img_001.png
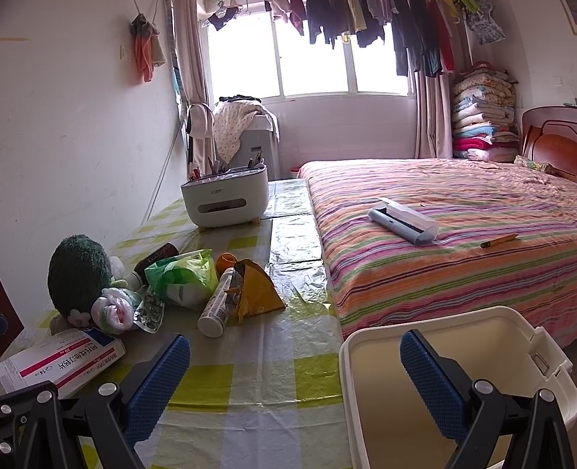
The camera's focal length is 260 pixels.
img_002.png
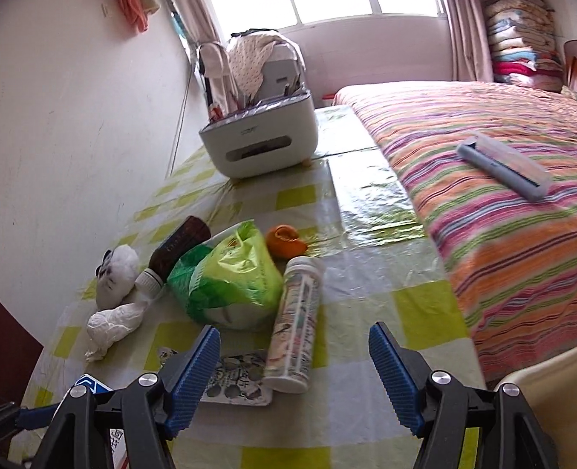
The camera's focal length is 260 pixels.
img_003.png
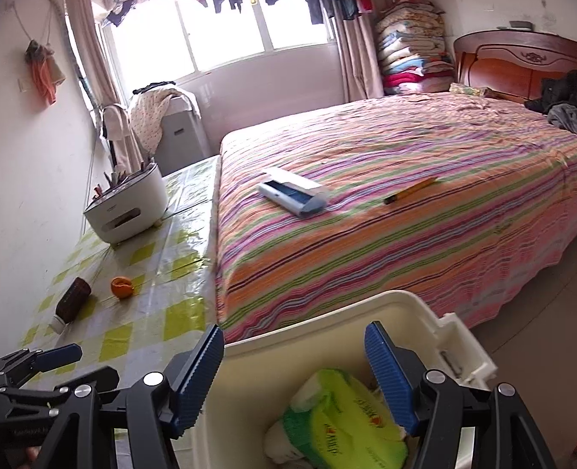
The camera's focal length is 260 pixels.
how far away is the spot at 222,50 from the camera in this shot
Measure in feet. about 7.1 ft
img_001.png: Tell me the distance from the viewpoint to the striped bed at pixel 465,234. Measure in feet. about 1.3 ft
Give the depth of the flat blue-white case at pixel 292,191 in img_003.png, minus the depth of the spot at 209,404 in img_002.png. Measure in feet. 0.9 ft
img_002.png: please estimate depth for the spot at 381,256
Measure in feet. about 0.8 ft
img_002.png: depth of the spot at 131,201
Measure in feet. about 2.7 ft
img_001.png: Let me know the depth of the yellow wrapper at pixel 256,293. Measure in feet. about 0.9 ft
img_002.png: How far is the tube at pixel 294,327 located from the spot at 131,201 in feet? about 2.9 ft
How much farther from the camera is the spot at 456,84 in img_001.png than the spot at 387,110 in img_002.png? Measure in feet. 4.7 ft
